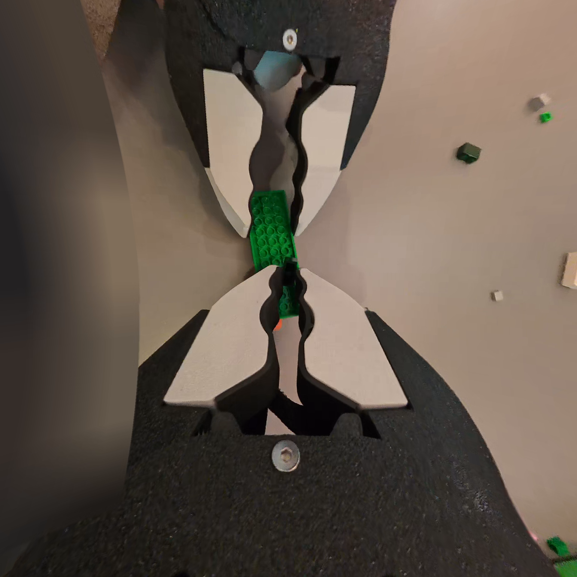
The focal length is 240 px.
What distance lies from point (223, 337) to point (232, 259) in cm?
11.3

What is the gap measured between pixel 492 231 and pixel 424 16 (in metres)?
0.198

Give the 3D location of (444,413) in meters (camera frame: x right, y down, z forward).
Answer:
(0.040, 0.031, 0.061)

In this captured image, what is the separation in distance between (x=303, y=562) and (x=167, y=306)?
171 millimetres

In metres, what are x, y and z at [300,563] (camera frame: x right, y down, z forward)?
(0.002, 0.042, 0.037)

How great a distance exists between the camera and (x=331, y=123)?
0.126 m

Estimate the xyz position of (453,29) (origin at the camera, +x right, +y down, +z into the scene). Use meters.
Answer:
(0.147, -0.231, 0.216)

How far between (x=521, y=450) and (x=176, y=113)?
1.366 feet

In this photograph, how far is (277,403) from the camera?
188 mm

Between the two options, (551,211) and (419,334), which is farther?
(551,211)

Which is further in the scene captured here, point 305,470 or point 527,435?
point 527,435

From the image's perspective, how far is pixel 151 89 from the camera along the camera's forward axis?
0.176 meters

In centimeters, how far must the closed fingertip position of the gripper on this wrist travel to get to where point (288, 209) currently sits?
7.3

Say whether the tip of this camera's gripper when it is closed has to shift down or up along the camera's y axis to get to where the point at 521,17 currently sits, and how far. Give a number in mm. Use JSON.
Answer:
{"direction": "up", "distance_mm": 245}

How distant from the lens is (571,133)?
236 millimetres

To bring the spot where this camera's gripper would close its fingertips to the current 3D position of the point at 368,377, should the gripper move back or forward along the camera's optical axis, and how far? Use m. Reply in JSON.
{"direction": "back", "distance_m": 0.073}

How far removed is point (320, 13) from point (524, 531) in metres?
0.162

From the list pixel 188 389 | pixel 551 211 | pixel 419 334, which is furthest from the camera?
pixel 551 211

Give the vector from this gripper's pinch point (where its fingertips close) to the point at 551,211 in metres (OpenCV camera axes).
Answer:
(0.253, -0.064, 0.089)

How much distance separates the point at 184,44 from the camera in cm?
9.5

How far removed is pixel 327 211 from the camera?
199 millimetres

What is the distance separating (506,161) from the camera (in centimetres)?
22.5

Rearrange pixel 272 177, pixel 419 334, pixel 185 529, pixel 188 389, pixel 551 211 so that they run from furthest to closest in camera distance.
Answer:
pixel 551 211 → pixel 419 334 → pixel 272 177 → pixel 188 389 → pixel 185 529

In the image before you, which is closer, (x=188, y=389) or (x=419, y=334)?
(x=188, y=389)

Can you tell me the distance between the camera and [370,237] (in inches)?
8.06

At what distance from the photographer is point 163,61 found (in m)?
0.178

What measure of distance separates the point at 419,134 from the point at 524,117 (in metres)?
0.112
